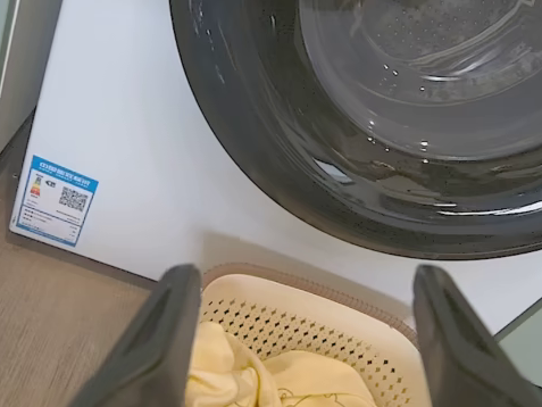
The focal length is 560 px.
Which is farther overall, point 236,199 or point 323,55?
point 236,199

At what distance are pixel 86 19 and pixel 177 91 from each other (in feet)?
0.31

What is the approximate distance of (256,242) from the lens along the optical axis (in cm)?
62.8

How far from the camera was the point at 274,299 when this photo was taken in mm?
624

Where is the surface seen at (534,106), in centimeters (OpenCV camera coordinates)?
(24.1, -8.9, 49.6)

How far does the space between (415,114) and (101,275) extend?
0.42 meters

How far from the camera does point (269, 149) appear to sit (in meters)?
0.50

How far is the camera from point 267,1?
1.455 feet

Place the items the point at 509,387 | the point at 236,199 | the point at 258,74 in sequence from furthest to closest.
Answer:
the point at 236,199 > the point at 258,74 > the point at 509,387

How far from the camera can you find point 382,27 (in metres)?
0.48

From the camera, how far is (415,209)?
53.4 centimetres

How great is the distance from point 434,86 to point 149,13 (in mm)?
256

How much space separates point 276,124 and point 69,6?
19.6 centimetres

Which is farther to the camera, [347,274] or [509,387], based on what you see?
[347,274]

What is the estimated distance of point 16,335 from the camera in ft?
1.96

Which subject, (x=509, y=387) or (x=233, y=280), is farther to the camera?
(x=233, y=280)

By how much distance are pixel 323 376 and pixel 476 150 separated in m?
0.29

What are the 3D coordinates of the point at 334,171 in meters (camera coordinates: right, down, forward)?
(0.060, -0.030, 0.517)

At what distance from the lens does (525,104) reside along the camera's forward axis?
19.58 inches

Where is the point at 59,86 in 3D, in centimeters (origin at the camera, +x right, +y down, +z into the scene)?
(-18.9, -10.5, 51.9)

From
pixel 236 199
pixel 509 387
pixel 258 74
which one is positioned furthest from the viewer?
pixel 236 199

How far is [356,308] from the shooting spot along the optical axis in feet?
2.08

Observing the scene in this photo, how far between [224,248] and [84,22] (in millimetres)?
278
